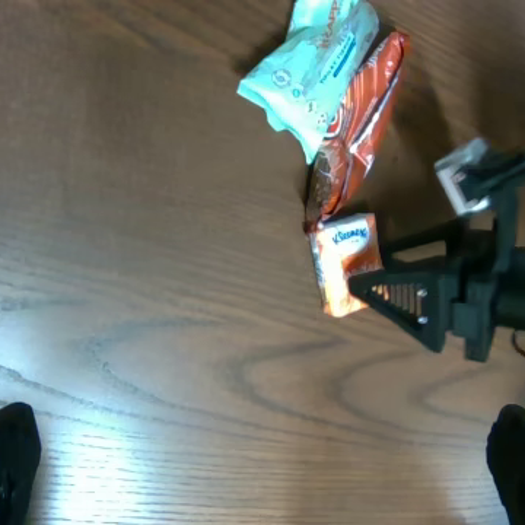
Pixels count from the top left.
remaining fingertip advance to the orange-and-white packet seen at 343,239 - 11 in
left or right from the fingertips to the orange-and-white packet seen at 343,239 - Right
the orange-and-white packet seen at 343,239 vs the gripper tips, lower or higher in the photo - Higher
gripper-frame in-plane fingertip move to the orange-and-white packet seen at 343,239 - 3 in right; 3 in down
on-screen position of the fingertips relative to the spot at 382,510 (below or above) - Above
